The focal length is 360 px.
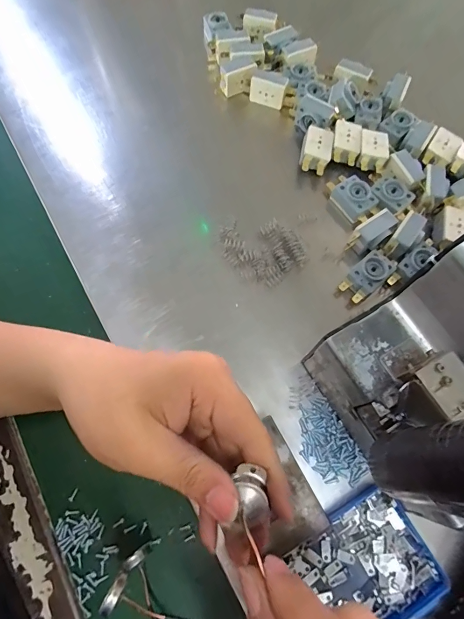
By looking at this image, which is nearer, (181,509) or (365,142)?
(181,509)

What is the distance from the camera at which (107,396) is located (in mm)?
187

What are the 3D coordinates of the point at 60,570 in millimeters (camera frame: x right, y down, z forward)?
(-126, 191, 265)

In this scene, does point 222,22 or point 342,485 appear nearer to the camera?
point 342,485

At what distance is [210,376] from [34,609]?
9.15 inches

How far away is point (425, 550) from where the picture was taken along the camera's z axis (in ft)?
0.799

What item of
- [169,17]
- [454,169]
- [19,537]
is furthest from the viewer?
[169,17]

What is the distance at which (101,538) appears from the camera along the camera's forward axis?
27.3 cm

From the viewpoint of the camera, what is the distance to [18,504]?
0.279 metres

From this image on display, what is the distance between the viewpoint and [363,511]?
0.833 feet

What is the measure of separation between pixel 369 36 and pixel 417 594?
0.575 metres

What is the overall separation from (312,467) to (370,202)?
9.41 inches

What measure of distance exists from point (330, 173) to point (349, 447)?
259 mm

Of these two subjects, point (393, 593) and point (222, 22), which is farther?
point (222, 22)

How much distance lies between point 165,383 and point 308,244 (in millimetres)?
209

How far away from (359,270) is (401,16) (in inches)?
15.61

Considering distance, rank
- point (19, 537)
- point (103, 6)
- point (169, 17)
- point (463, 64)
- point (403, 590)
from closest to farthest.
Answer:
point (403, 590), point (19, 537), point (463, 64), point (103, 6), point (169, 17)

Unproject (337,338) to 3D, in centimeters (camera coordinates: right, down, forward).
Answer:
(6.5, 1.8, 22.4)

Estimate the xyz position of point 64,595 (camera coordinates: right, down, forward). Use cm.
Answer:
(-12.0, 20.6, 26.0)

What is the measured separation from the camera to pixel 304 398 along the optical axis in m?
0.288

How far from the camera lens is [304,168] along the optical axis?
1.167 feet

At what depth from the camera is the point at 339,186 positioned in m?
0.345

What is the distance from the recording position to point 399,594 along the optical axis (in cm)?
23.7
